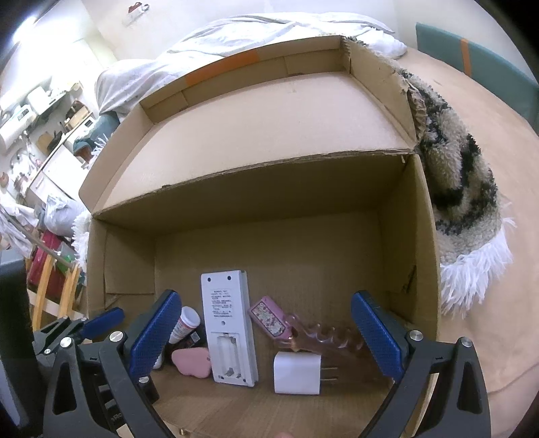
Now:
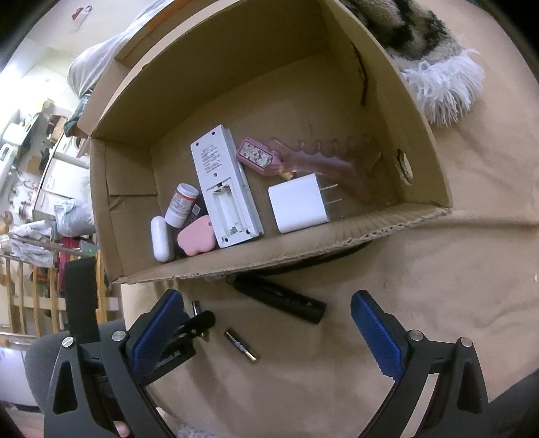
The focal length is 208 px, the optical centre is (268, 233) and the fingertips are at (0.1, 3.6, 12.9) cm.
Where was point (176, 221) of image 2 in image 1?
[172, 340]
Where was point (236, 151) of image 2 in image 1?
[249, 306]
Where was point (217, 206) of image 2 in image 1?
[219, 349]
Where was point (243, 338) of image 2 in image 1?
out of view
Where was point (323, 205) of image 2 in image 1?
[319, 381]
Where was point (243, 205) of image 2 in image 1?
[245, 360]
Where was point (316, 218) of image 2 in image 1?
[308, 390]
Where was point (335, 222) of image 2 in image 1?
[323, 396]
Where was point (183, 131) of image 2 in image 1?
[198, 244]
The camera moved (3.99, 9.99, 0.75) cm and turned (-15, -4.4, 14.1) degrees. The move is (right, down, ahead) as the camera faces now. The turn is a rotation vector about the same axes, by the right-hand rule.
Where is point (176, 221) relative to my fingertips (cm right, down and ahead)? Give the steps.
Match in image 1: (172, 340)
Lens distortion: too large to triangulate
Estimated depth ≈ 22.2 cm
Right of the camera ≈ -10.6 cm
Down from the camera ≈ -1.4 cm
From the fingertips = (right, down, depth) - fingertips = (-10.6, -1.4, 22.2) - (0.1, 3.6, 12.9) = (-10.7, -5.0, 9.3) cm
Between the fingers? no
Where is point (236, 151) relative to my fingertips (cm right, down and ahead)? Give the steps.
Match in image 1: (249, 306)
Lens distortion: too large to triangulate
Estimated depth ≈ 19.7 cm
Right of the camera ≈ -3.3 cm
Down from the camera ≈ -8.4 cm
From the fingertips = (right, down, depth) - fingertips = (-3.3, -8.4, 19.7) - (0.1, 3.6, 12.9) = (-3.4, -12.0, 6.8) cm
Between the fingers? no
